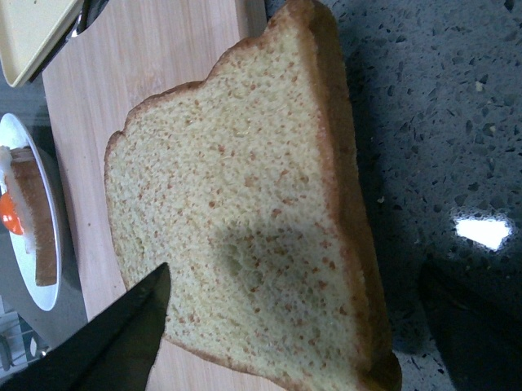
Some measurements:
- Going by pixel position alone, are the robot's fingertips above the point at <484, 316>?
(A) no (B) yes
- (B)
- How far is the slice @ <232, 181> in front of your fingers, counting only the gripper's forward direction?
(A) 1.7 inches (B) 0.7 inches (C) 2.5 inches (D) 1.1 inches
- (B)
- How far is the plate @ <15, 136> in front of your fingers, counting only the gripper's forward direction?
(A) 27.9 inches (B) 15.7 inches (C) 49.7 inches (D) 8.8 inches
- (D)
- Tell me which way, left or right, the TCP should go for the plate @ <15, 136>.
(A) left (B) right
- (A)
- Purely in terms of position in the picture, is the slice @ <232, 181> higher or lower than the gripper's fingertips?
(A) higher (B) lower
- (A)
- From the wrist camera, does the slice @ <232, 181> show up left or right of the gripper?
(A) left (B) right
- (A)
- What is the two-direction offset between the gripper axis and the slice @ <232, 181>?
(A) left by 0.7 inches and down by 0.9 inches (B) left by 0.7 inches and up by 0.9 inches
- (B)
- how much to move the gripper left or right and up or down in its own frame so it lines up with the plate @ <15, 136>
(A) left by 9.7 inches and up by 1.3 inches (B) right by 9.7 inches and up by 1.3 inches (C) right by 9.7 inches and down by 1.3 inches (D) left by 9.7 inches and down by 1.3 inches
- (D)
